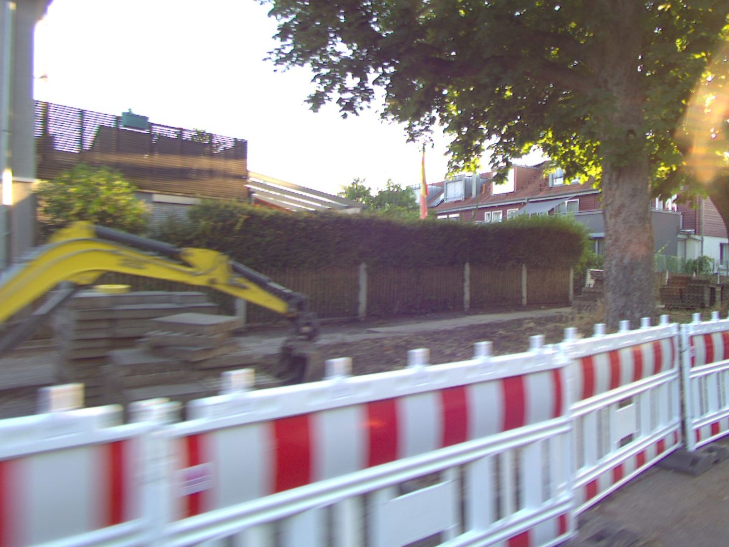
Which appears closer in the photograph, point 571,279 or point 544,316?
point 544,316

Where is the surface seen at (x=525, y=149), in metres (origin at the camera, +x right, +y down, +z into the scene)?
(4.16, -3.07, 13.98)

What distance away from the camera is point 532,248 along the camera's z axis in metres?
14.8

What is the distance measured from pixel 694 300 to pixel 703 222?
56.5ft

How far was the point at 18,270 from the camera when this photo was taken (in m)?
3.84

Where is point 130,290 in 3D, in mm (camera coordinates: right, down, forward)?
(-2259, 159, 5491)

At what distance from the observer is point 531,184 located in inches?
1482

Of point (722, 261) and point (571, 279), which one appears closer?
point (571, 279)

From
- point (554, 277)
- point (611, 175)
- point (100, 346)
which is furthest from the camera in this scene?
point (554, 277)

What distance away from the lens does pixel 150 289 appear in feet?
18.2

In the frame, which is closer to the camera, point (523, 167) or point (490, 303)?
point (490, 303)

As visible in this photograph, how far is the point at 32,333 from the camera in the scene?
3.90 metres

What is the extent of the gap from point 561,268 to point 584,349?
8936 mm

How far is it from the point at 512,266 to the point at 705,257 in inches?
537

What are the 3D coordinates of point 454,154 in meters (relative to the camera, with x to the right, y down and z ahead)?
(2.76, -3.49, 16.68)

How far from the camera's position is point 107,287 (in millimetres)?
5339

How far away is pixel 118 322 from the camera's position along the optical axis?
16.2 ft

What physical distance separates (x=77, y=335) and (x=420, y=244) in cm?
854

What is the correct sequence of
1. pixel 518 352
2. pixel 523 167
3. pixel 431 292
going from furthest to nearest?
pixel 523 167 → pixel 431 292 → pixel 518 352

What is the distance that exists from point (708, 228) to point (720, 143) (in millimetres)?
16641

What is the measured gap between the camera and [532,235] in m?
14.8

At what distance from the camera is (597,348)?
297 inches

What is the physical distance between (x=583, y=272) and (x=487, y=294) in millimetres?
6065
